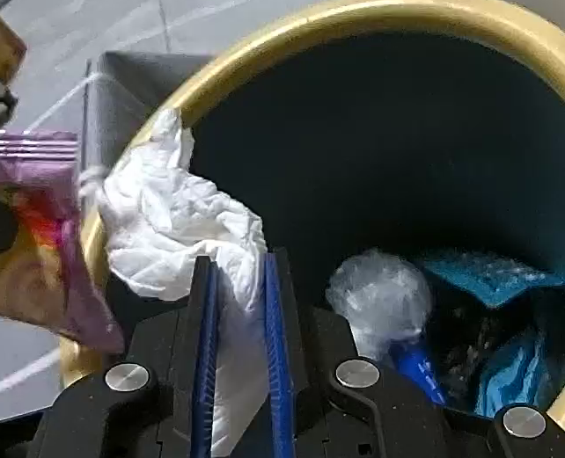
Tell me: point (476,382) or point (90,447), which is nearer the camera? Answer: Point (90,447)
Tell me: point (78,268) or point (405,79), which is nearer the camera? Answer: Point (78,268)
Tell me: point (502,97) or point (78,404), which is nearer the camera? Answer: Point (78,404)
